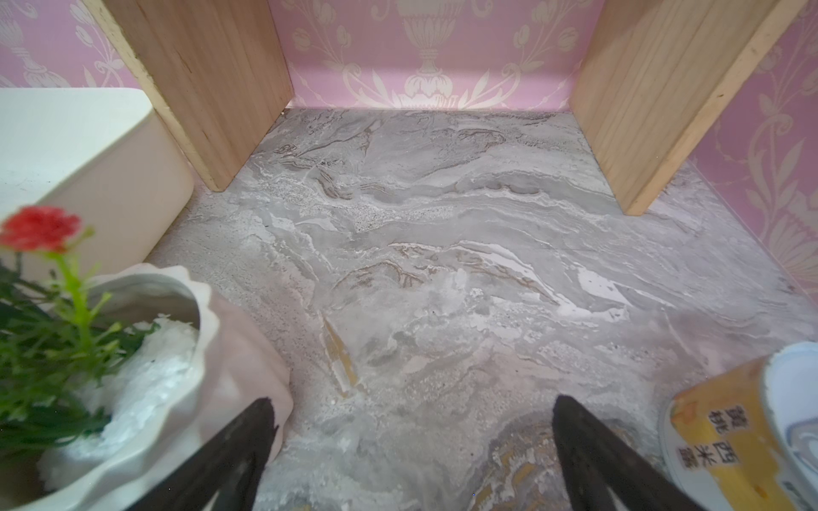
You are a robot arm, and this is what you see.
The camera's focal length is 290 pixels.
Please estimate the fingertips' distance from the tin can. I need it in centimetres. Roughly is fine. Estimated at 13 cm.
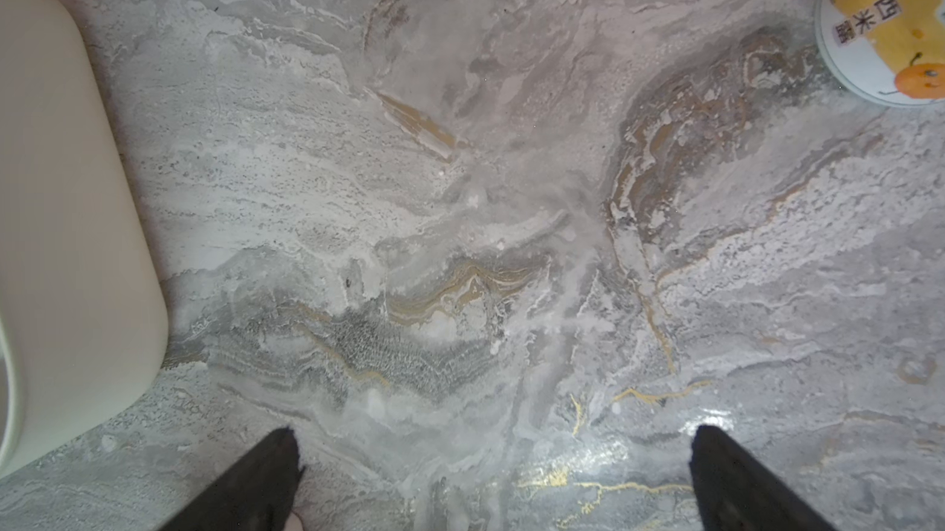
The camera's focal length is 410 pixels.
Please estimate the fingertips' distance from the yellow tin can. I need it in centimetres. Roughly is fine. Estimated at 18 cm.
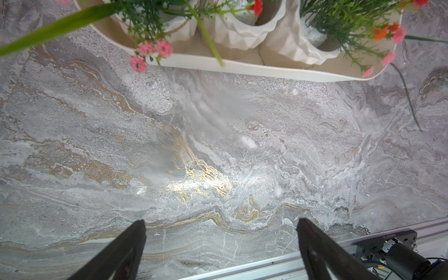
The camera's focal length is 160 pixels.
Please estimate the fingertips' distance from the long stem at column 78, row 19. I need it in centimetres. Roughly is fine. Estimated at 14 cm.
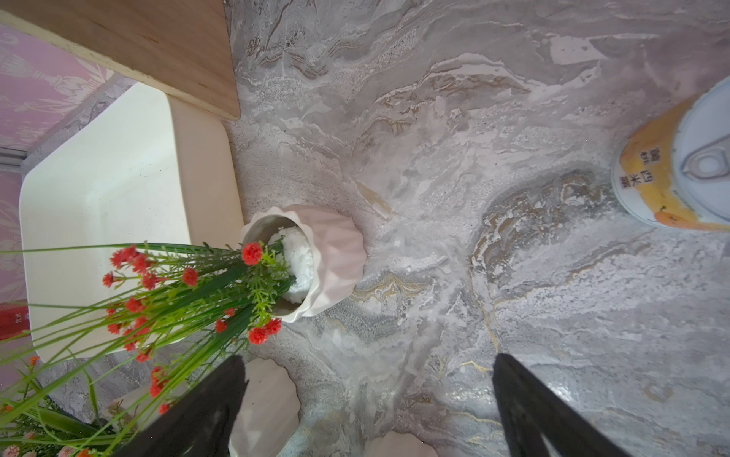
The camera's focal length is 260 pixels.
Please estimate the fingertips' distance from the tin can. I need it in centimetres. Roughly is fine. Estimated at 18 cm.
